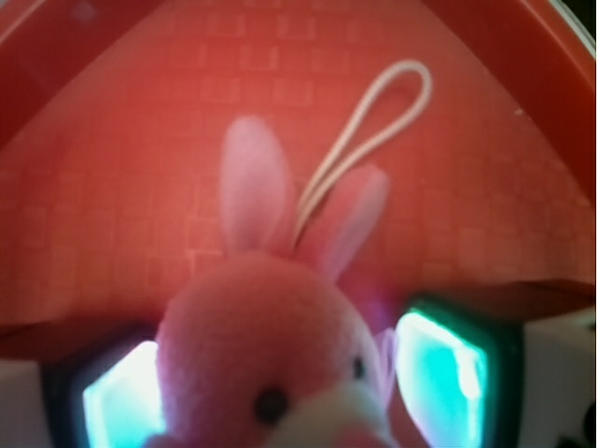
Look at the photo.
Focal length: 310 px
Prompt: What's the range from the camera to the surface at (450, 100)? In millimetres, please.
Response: Looks like 79 millimetres.

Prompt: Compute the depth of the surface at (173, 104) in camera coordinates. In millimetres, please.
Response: The camera is 78 millimetres from the surface at (173, 104).

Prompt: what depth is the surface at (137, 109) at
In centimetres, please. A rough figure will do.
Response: 8 centimetres, roughly.

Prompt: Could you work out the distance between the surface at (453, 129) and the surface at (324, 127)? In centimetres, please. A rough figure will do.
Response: They're about 3 centimetres apart.

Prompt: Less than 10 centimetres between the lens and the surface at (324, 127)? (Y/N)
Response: Y

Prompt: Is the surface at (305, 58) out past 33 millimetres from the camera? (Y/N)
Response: Y

